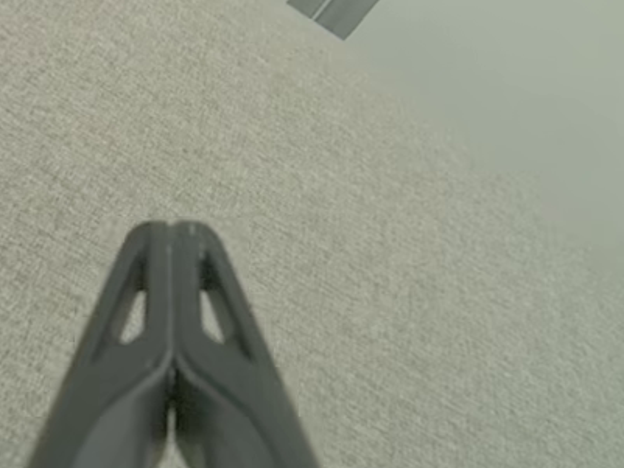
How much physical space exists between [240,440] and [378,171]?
0.958 ft

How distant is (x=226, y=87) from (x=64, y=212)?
0.12 metres

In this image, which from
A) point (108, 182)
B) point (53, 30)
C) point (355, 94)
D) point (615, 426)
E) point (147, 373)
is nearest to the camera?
point (147, 373)

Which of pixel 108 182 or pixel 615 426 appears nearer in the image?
pixel 108 182

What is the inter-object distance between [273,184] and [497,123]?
0.63 meters

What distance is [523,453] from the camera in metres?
0.29

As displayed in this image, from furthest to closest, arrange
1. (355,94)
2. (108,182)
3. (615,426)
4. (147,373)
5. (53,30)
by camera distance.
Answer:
(355,94) → (615,426) → (53,30) → (108,182) → (147,373)

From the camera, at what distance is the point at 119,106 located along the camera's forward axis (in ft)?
0.87

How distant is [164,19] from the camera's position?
0.33 metres

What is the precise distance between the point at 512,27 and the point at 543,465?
1.983ft

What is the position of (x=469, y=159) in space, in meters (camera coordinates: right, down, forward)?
(0.085, -0.043, 0.447)

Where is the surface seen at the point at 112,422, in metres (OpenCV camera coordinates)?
(-0.019, 0.018, 0.070)

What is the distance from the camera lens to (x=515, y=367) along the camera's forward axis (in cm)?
32.0

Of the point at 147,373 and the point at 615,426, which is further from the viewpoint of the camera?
the point at 615,426

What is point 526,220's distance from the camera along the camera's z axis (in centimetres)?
43.3

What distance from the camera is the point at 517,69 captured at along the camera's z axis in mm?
837

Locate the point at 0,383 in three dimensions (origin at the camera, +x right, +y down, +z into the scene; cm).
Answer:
(-7.6, 3.7, 17.7)

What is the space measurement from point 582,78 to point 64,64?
69.0 centimetres

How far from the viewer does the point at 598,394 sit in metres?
0.35

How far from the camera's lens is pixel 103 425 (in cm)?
6.9

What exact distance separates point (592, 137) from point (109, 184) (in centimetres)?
74.4

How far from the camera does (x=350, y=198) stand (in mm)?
326
